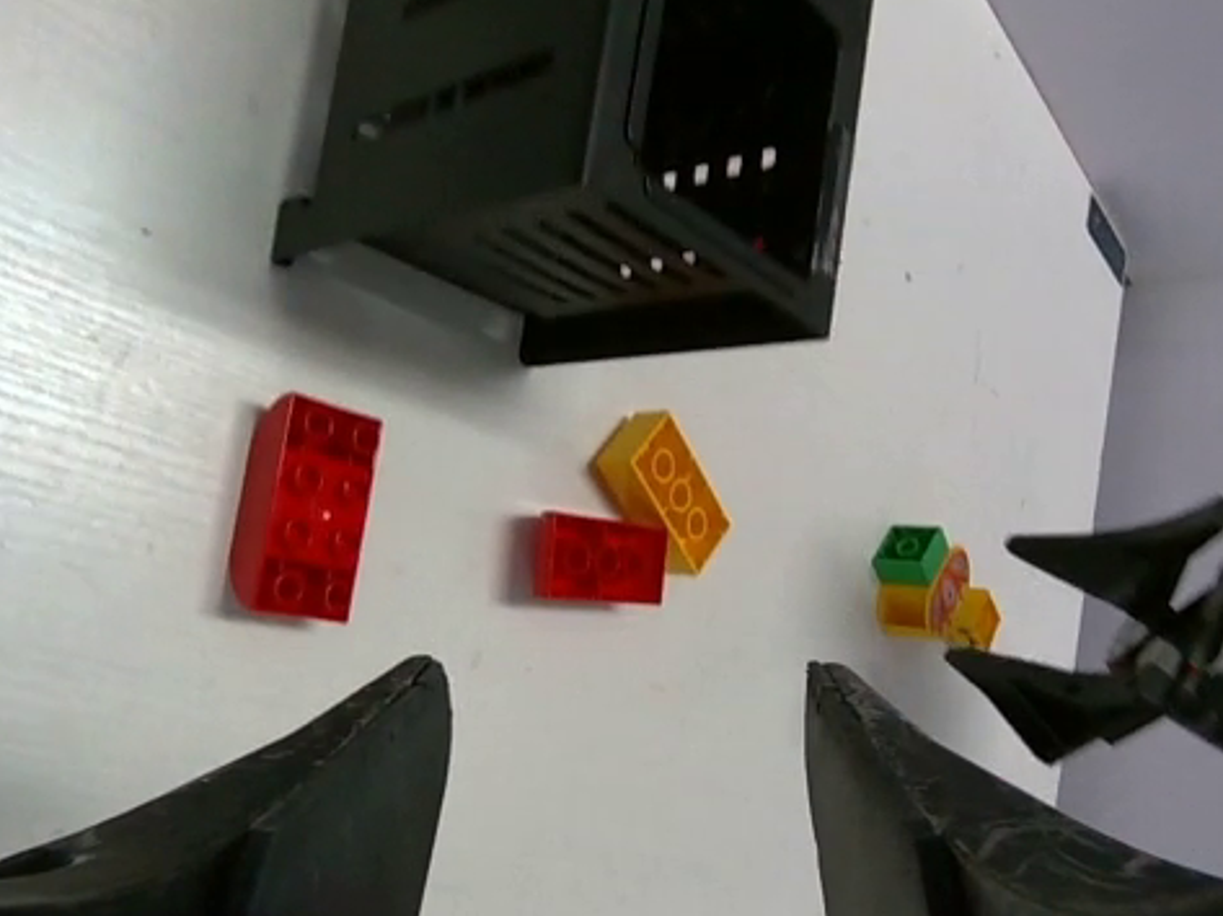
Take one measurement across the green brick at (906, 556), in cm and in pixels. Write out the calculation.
Real size ≈ 3.8 cm
Edges: (877, 556), (945, 556)
Size in pixels = 945 - 877 = 68 px
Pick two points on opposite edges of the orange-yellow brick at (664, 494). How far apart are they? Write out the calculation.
Real size ≈ 7.0 cm
Edges: (622, 425), (705, 562)
Size in pixels = √((705 - 622)² + (562 - 425)²) = 160 px
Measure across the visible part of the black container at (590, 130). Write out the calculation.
Real size ≈ 15.1 cm
Edges: (324, 151), (851, 151)
Size in pixels = 851 - 324 = 527 px
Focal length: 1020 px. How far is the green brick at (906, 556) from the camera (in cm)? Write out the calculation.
Depth = focal length × real size / size in pixels = 1020 × 3.8 / 68 = 57.0 cm
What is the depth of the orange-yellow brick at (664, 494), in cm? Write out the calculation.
Depth = focal length × real size / size in pixels = 1020 × 7.0 / 160 = 44.6 cm
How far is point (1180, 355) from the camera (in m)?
0.930
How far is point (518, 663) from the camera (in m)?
0.384
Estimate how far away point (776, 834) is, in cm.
52.7
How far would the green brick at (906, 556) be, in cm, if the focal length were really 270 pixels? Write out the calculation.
Depth = focal length × real size / size in pixels = 270 × 3.8 / 68 = 15.1 cm
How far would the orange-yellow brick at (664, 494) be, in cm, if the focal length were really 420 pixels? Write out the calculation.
Depth = focal length × real size / size in pixels = 420 × 7.0 / 160 = 18.4 cm
